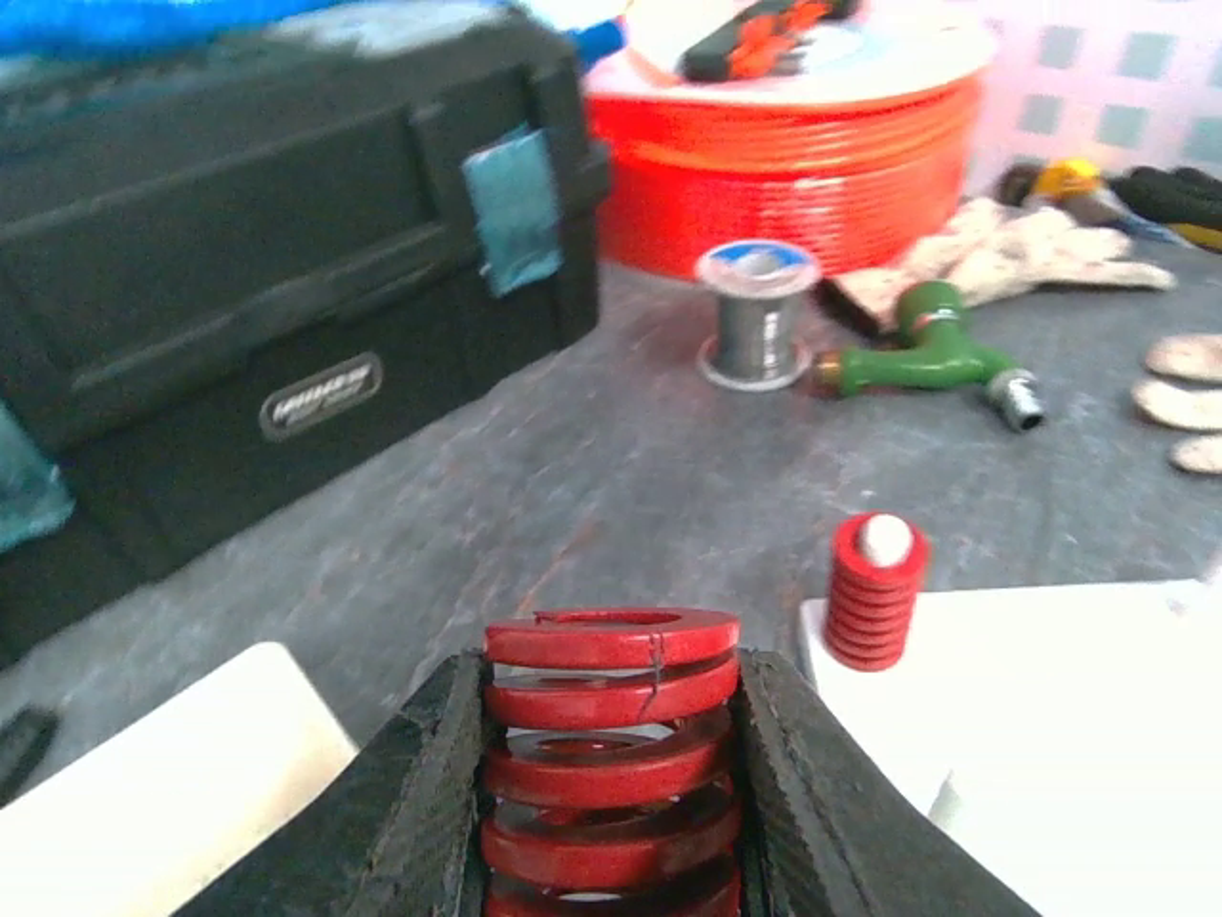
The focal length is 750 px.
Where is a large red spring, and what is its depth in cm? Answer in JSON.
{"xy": [613, 822], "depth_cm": 7.8}
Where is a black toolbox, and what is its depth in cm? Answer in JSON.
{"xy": [249, 297], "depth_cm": 31.2}
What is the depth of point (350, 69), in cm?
32.8
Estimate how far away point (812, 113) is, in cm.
44.5
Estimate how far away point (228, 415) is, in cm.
33.1
